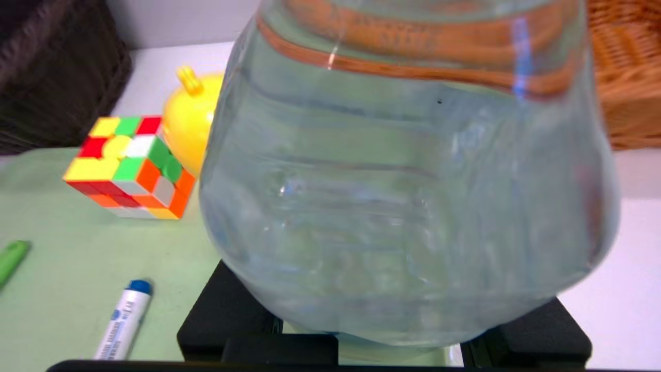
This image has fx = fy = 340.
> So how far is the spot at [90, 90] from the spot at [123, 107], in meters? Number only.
0.050
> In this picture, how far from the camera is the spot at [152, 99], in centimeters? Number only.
37.1
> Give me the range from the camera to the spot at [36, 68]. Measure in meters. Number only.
0.262
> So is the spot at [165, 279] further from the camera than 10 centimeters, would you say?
Yep.
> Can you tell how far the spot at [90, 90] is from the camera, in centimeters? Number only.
31.6
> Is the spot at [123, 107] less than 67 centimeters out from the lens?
Yep.
